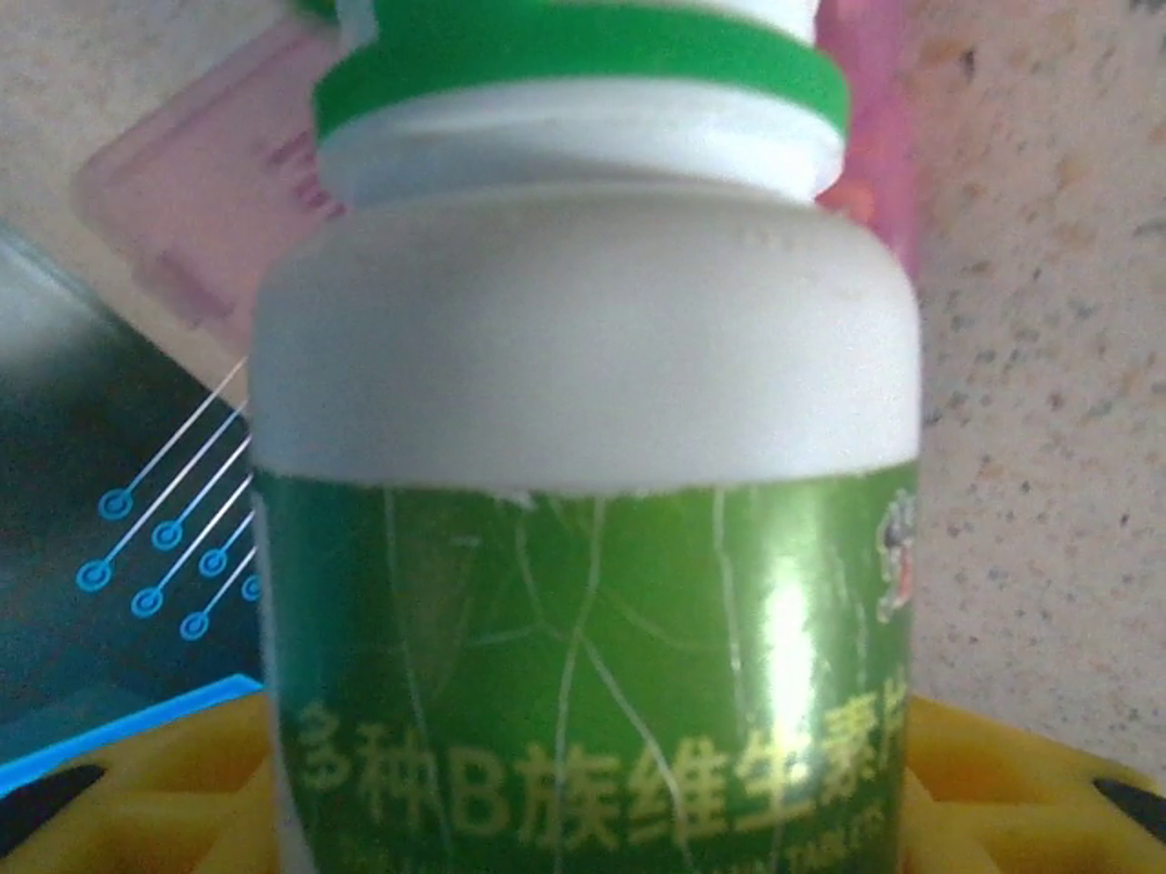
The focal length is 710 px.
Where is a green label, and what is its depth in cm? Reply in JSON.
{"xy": [540, 683], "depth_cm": 4.4}
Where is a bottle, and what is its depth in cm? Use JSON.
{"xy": [585, 386], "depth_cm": 4.3}
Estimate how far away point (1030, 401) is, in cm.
10.7
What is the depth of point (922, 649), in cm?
21.1
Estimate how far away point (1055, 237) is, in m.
0.083
